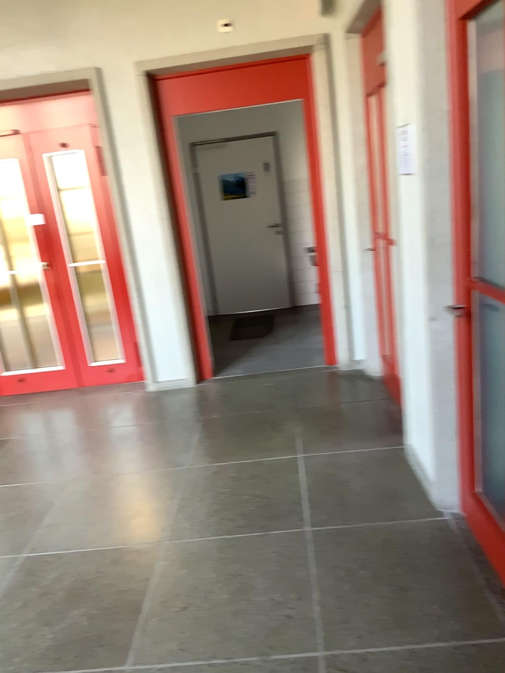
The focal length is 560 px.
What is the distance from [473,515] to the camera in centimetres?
237

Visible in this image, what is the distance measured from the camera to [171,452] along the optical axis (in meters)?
3.45

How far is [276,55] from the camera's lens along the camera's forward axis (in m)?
3.95

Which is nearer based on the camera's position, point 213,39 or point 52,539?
point 52,539

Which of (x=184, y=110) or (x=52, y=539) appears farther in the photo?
(x=184, y=110)

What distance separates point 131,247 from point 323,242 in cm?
151

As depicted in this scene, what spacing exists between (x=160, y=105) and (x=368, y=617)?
11.7 ft

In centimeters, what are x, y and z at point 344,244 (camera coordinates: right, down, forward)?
(72, -65, 429)

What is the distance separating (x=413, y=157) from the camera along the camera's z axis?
236 centimetres

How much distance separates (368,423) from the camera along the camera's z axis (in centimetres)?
353

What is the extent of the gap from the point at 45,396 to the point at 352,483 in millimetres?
2963

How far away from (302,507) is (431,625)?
88cm

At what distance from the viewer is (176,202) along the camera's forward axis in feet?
14.2

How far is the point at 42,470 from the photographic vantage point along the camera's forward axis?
3422 mm

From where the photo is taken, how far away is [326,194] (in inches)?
164

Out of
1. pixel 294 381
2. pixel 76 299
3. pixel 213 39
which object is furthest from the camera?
pixel 76 299

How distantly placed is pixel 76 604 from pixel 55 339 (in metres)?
2.92

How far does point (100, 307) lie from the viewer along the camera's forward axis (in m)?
4.72

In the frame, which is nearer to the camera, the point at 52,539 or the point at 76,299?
the point at 52,539

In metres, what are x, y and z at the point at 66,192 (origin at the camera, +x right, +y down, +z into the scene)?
(-1.49, -1.10, 4.48)

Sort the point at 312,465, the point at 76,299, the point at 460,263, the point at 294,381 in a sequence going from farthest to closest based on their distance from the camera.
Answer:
the point at 76,299
the point at 294,381
the point at 312,465
the point at 460,263

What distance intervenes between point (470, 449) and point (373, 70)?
8.52ft

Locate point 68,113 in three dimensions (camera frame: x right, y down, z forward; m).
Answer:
(-1.41, -1.66, 4.28)
